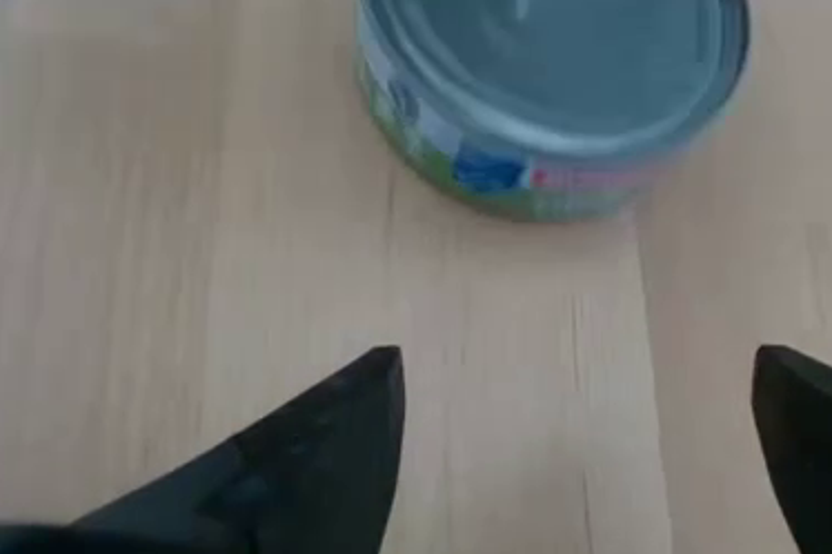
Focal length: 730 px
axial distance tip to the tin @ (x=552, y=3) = 6.4 centimetres
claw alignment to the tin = Left by 0.1 centimetres and up by 5.5 centimetres
